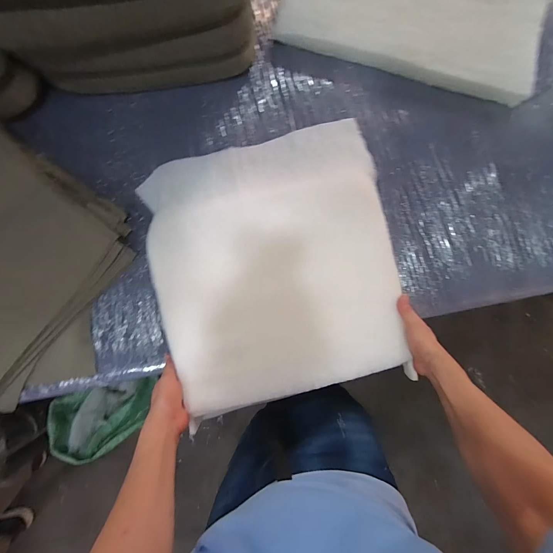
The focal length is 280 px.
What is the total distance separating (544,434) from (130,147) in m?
2.006

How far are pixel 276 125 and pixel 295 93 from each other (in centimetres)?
8.3

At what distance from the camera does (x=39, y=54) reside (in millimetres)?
488

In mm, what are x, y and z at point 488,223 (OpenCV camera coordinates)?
(473, -118, 618)

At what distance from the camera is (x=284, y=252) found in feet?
1.741

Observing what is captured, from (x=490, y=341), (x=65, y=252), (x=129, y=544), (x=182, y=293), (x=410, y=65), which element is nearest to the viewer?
(x=129, y=544)

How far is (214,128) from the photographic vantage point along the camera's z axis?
60.6 cm

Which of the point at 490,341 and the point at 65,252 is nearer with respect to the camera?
the point at 65,252

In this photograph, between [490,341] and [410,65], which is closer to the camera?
[410,65]

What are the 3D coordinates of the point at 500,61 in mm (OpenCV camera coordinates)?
(471, -452, 582)

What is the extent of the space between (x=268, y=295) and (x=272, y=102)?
16.88 inches

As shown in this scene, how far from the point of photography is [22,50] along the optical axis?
1.561 ft

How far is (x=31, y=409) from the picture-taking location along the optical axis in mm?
1074

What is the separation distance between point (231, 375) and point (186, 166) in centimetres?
42.0

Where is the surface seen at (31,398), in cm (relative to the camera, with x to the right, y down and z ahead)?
(-51.6, 25.6, 58.4)

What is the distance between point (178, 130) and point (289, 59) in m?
0.293

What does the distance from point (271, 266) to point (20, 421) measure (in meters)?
1.203

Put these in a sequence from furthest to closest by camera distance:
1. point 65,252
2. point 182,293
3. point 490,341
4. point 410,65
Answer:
point 490,341, point 65,252, point 410,65, point 182,293

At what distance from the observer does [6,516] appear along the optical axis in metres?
1.118

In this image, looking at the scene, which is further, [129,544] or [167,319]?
[167,319]

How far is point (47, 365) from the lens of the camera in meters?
0.578

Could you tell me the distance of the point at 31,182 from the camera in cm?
57.6

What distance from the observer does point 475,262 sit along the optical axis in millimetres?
614
